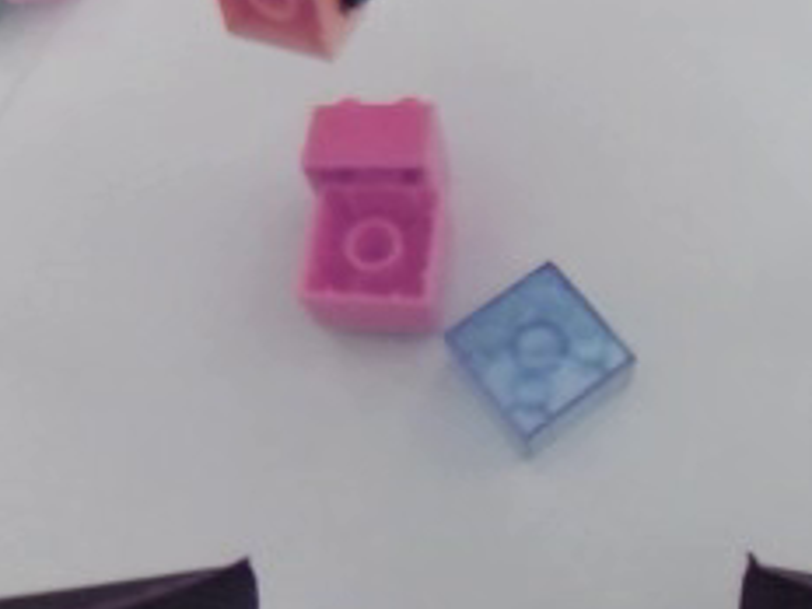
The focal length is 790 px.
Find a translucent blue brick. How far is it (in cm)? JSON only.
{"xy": [540, 351], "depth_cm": 17.6}
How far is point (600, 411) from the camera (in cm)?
19.0
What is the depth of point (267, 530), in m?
0.186
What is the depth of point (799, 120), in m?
0.213
